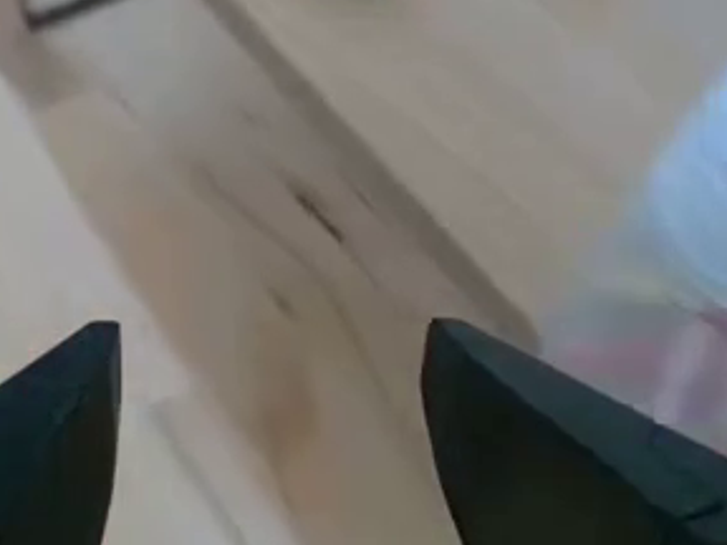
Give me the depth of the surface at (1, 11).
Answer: About 38.2 centimetres.
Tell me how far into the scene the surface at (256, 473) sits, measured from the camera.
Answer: Approximately 28.4 centimetres.
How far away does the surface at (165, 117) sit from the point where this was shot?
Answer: I'd say 36.1 centimetres.
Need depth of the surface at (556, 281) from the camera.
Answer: Depth: 16.3 centimetres.
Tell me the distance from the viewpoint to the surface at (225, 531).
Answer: The camera is 27.2 centimetres from the surface at (225, 531).
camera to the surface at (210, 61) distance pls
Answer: I'd say 38.3 centimetres.
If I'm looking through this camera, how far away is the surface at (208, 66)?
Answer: Its depth is about 38.0 centimetres.
